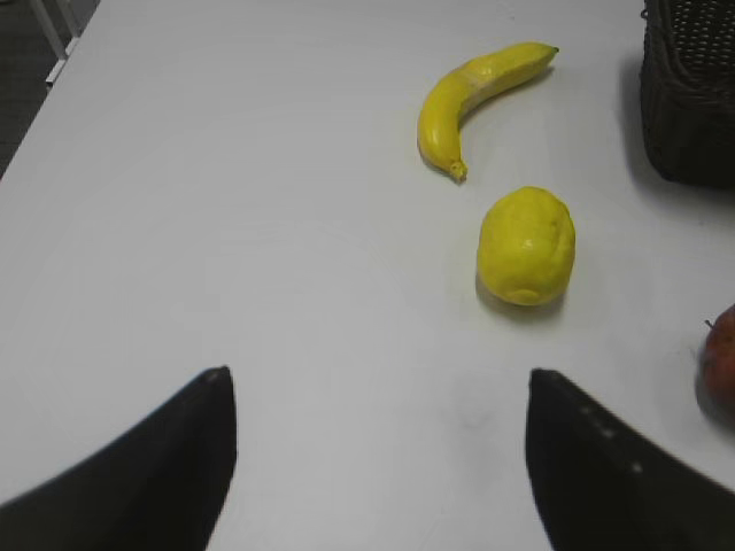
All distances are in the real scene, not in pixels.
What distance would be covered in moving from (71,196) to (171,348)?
7.05 inches

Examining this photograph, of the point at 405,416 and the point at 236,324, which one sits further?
the point at 236,324

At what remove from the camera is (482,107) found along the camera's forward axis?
0.496m

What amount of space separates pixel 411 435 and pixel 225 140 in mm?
301

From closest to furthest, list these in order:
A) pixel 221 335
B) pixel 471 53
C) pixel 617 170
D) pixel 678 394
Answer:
pixel 678 394 < pixel 221 335 < pixel 617 170 < pixel 471 53

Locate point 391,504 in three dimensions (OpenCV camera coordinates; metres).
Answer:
(0.012, 0.131, 0.300)

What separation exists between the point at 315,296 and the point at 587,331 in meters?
0.176

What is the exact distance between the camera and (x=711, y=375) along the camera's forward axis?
30.2 cm

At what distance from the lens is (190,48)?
1.881ft

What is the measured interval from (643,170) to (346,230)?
0.233 m

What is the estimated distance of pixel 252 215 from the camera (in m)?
0.435

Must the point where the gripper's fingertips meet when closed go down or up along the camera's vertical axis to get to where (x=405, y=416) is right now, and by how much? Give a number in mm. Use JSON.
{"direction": "down", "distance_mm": 61}

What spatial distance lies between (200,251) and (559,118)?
31.4cm

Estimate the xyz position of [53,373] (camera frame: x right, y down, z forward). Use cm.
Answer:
(-20.2, 7.5, 36.6)

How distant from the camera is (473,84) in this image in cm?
47.0

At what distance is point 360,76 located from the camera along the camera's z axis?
1.742ft

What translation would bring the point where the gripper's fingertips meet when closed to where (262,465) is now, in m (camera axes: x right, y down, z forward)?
(-0.061, 0.086, 0.198)

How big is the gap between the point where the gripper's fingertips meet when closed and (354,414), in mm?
220

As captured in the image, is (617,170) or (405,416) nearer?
(405,416)

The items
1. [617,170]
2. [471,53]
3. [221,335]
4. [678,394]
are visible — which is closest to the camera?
[678,394]

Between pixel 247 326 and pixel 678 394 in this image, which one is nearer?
pixel 678 394

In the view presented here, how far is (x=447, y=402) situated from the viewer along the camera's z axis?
332 millimetres

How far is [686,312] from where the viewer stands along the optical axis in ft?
1.173

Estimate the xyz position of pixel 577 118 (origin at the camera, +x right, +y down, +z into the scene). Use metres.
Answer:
(0.177, -0.116, 0.479)

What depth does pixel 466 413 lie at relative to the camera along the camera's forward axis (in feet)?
1.073

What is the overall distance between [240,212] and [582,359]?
0.265 m

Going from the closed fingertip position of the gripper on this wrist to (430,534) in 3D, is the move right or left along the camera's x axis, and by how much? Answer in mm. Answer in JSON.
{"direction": "right", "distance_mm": 30}
